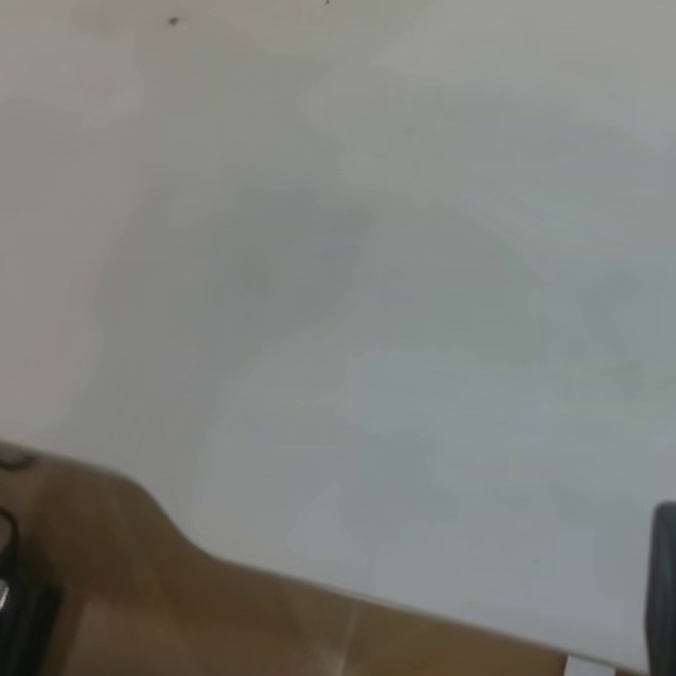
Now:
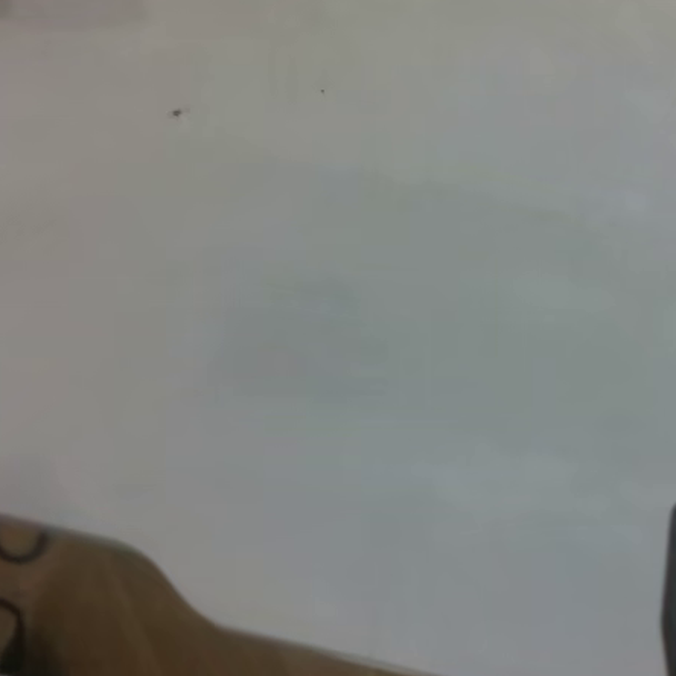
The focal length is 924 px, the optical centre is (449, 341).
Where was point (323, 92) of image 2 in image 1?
[329, 3]
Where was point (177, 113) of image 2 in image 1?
[174, 22]
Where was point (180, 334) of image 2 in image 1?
[177, 258]
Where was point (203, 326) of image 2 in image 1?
[201, 251]
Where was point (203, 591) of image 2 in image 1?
[200, 522]
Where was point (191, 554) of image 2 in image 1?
[188, 485]
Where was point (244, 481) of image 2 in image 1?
[243, 413]
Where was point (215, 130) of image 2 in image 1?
[215, 41]
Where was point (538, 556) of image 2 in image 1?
[540, 498]
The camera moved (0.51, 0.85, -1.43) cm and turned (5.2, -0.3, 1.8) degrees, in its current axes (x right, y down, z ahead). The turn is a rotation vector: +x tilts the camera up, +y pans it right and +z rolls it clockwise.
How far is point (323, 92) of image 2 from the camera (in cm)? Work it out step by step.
In image 1: (329, 3)
Lens distortion: small
Without the rotation = (329, 3) rotated by (-5.2, 0.3, -1.8) degrees = (328, 99)
Parallax in y = 99 - 92 = 7 px, too small to triangulate
Depth ~ 55.0 cm
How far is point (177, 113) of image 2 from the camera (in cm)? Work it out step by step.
In image 1: (174, 22)
Lens distortion: small
Without the rotation = (174, 22) rotated by (-5.2, 0.3, -1.8) degrees = (178, 122)
Parallax in y = 122 - 113 = 9 px, too small to triangulate
Depth ~ 54.5 cm
